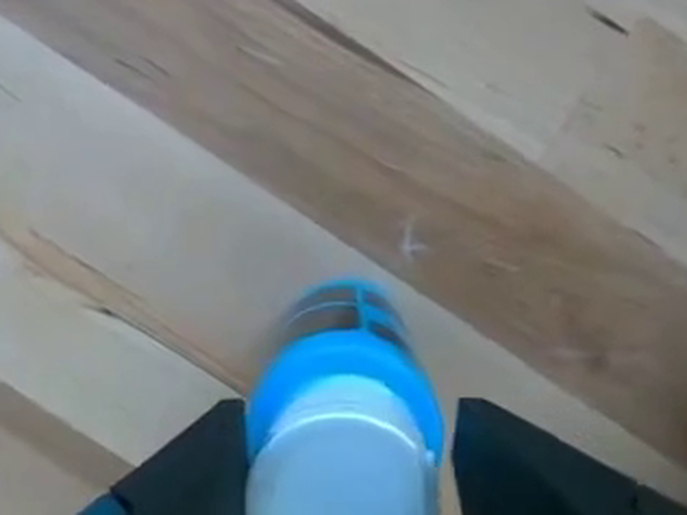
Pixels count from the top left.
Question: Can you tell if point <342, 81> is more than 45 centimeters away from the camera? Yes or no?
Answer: no

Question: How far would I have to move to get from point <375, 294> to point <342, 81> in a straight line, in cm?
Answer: 5.6

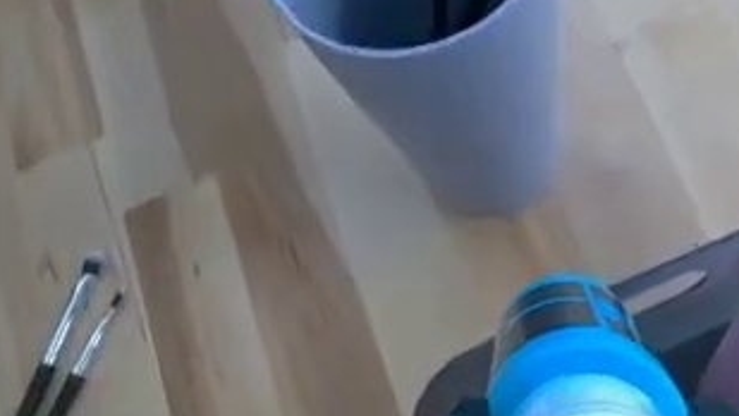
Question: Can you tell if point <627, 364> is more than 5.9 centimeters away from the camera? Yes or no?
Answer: yes

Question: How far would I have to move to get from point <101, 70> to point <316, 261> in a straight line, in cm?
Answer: 14.7

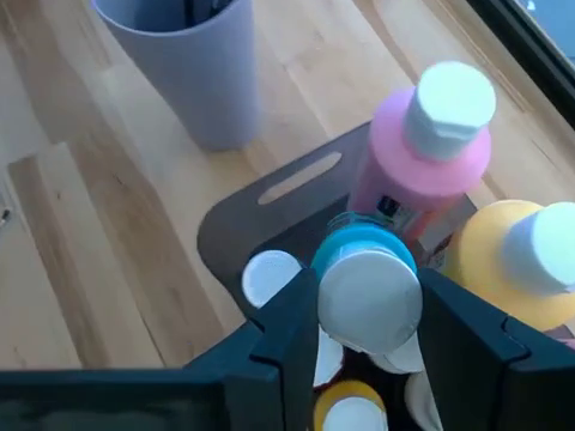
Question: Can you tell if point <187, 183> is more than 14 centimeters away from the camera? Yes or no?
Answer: yes

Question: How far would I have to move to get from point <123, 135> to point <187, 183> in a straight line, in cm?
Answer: 6.5

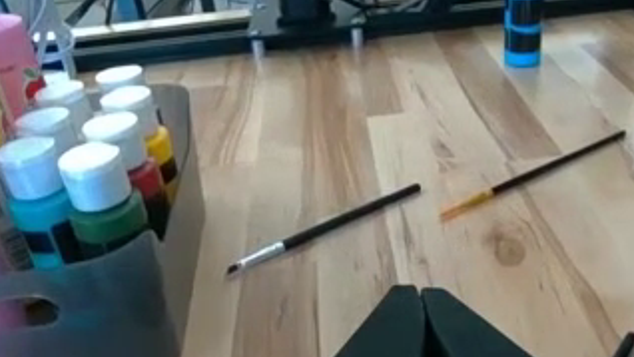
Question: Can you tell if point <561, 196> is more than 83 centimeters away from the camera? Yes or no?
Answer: no

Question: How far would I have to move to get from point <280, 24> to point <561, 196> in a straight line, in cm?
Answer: 42.2

